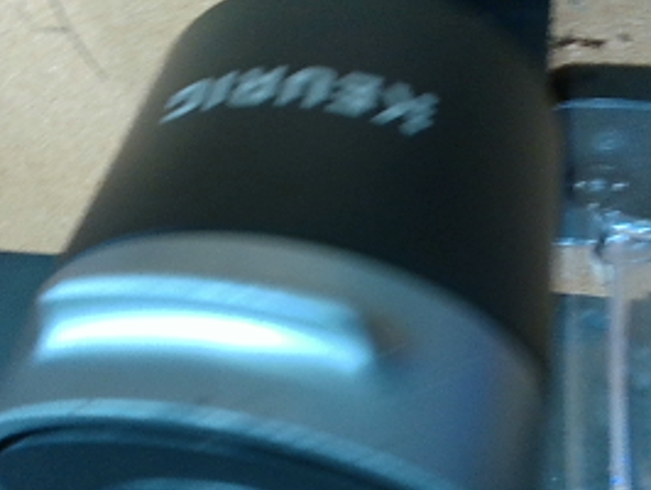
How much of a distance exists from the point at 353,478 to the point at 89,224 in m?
0.08

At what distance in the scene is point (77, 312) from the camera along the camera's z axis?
0.13m

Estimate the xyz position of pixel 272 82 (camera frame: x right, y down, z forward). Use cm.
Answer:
(-1.1, -3.4, 15.6)

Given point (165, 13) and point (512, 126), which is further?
point (165, 13)

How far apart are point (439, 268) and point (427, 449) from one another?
3.3 cm

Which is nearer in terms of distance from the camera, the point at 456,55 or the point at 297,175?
the point at 297,175

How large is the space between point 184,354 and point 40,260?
0.60 metres

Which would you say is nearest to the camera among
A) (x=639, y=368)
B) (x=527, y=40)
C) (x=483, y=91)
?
(x=483, y=91)

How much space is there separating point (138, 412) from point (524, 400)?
0.07 metres

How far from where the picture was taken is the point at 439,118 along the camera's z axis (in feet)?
0.51

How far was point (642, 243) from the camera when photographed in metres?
0.28

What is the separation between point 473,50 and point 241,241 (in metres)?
0.08

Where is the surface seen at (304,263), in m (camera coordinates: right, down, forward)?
(-0.004, 0.003, 0.126)

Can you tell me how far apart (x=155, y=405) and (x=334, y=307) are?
0.103 ft

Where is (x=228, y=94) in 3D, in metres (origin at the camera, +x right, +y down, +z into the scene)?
(-0.020, -0.031, 0.158)

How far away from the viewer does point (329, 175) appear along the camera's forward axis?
140mm

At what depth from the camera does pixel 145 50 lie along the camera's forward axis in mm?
465

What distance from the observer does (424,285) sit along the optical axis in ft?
0.43

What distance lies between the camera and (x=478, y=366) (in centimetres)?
13.1

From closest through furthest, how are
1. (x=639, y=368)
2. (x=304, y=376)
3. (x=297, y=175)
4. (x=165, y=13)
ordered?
(x=304, y=376)
(x=297, y=175)
(x=639, y=368)
(x=165, y=13)

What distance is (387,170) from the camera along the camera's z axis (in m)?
0.14

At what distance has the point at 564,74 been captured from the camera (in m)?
0.41

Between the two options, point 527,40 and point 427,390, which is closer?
point 427,390
